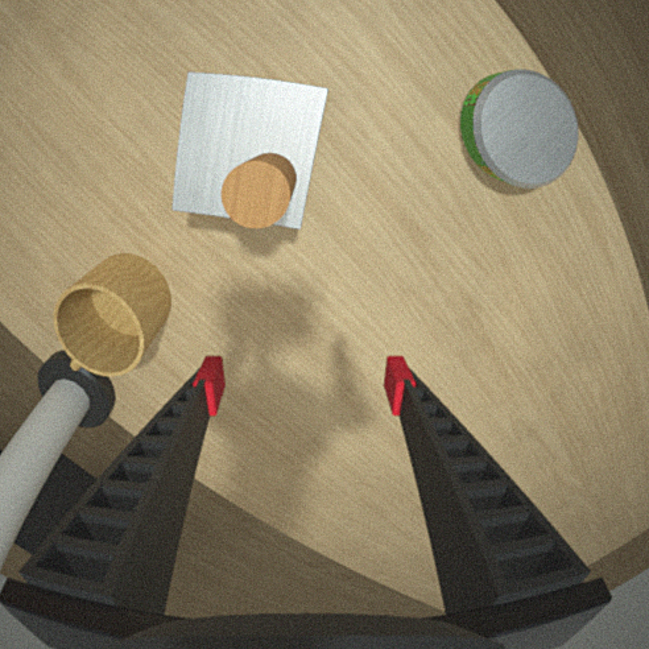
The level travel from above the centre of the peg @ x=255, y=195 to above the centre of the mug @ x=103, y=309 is 7 inches.
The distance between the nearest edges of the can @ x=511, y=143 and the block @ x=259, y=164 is 4 inches.
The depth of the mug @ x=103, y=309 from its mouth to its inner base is 2 inches.
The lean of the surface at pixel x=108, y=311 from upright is 89°.
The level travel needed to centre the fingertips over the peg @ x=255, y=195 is 2 inches.
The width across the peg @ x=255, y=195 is 1 inch.
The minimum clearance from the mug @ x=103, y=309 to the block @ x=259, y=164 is 3 inches.
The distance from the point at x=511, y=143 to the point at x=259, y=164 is 7 inches.
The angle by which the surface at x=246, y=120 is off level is 0°.
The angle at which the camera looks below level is 62°.
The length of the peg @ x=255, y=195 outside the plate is 2 inches.
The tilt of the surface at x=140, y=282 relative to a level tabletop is 90°.
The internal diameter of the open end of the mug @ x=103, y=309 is 3 inches.
